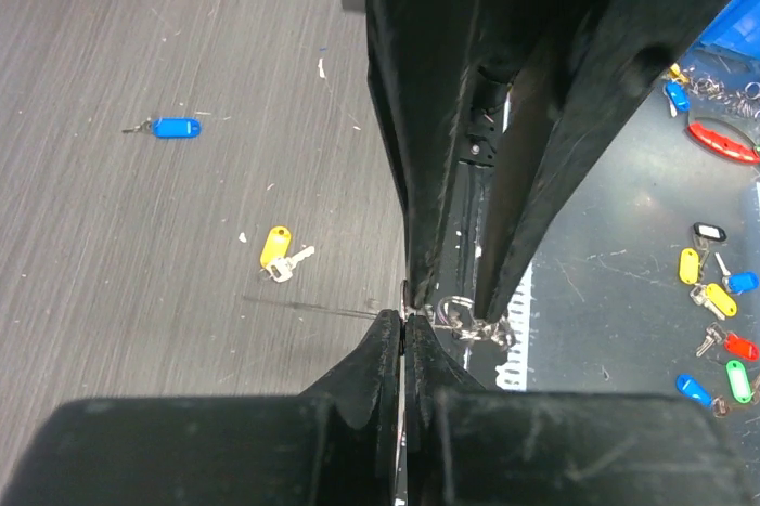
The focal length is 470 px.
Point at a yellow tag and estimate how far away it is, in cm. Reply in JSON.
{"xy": [690, 262], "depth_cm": 58.8}
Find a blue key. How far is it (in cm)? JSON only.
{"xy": [169, 127], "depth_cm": 50.2}
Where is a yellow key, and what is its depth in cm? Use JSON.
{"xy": [278, 237], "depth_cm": 49.1}
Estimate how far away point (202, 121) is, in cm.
51.5
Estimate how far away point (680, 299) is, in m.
0.57
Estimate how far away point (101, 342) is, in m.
0.43
